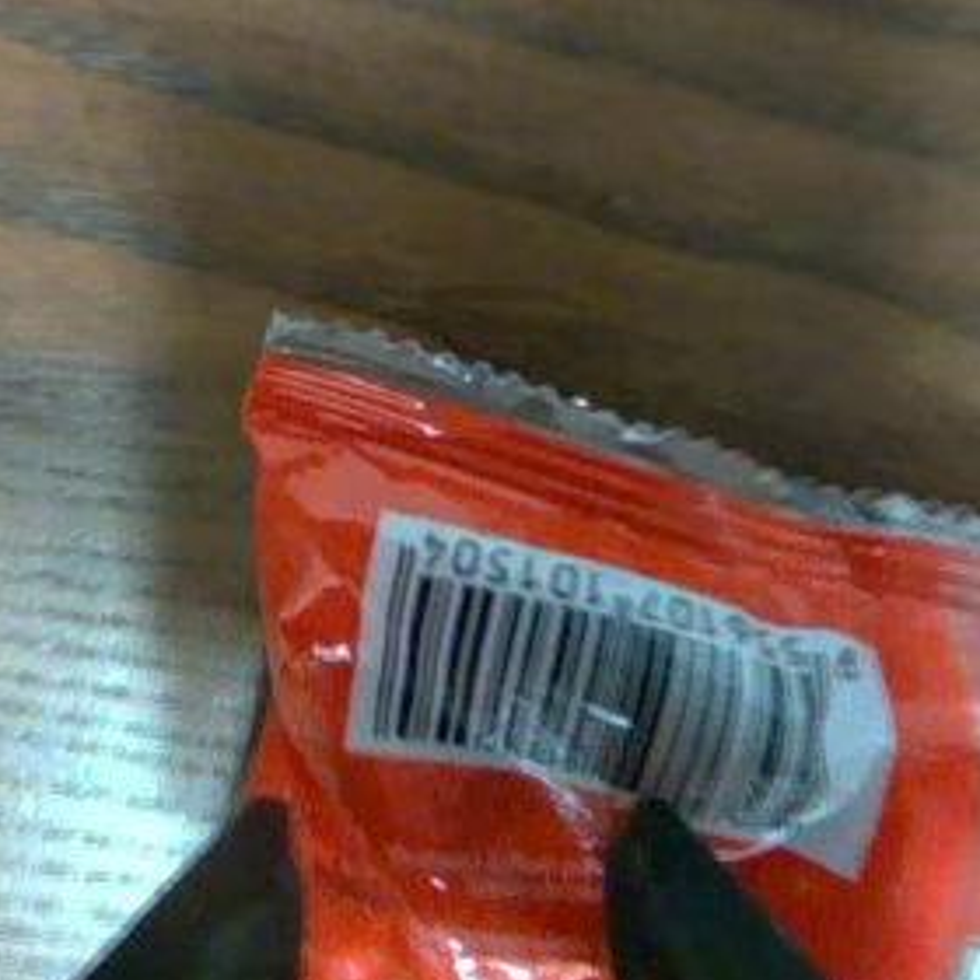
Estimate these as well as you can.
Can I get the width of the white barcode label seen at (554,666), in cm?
The true width of the white barcode label seen at (554,666) is 1.8 cm.

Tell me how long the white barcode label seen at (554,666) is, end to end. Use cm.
The longest visible dimension of the white barcode label seen at (554,666) is 4.9 cm.

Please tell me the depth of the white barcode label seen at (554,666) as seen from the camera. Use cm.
From where the picture was taken, the white barcode label seen at (554,666) is about 9.5 cm away.

